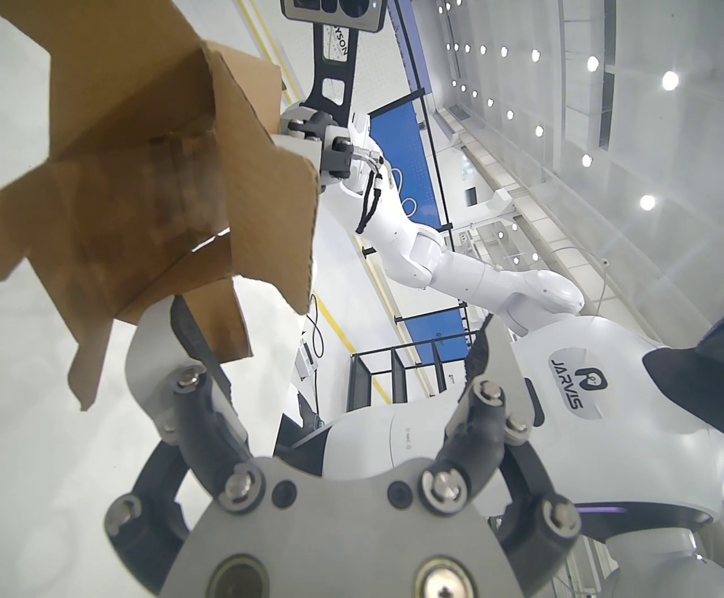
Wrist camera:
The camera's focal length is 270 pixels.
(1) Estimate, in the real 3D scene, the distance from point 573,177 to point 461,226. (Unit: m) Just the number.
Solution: 1.92
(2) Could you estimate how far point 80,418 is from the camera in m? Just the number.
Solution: 0.22
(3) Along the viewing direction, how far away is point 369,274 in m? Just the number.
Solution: 3.68
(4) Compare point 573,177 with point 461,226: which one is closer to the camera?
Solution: point 573,177
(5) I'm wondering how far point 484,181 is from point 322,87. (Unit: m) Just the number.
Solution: 6.38
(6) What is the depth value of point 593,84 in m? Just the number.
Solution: 3.07
